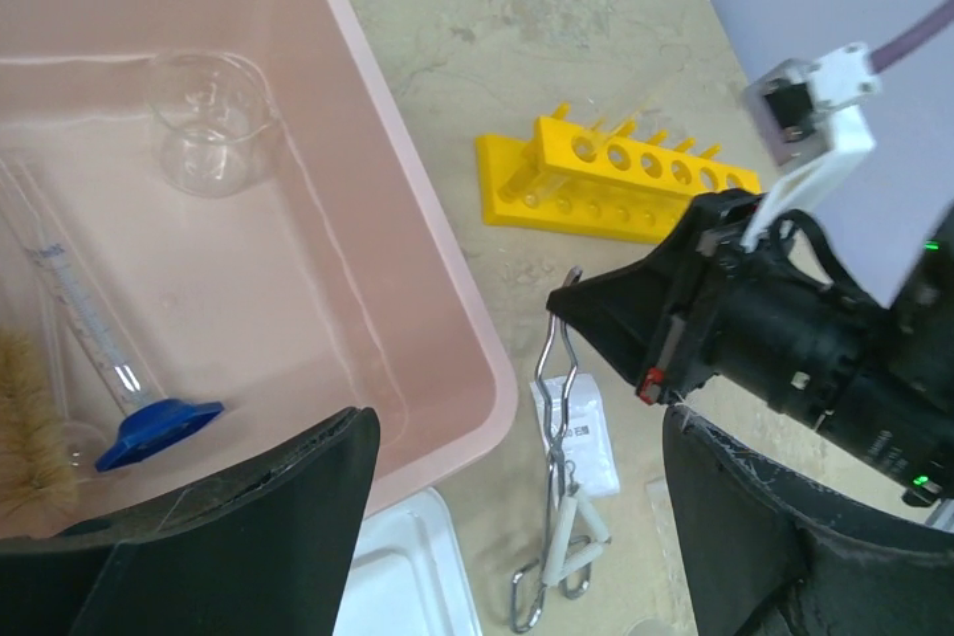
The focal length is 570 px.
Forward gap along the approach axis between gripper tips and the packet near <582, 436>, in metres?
About 0.150 metres, forward only.

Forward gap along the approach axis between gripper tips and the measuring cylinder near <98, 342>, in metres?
About 0.108 metres, forward only.

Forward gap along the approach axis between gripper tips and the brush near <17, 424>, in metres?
About 0.053 metres, forward only.

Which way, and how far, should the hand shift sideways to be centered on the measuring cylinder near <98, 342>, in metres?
0.224 metres to the left, approximately.

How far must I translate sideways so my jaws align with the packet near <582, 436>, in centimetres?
Best guess: 3.4 centimetres to the right.

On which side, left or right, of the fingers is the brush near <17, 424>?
Left.

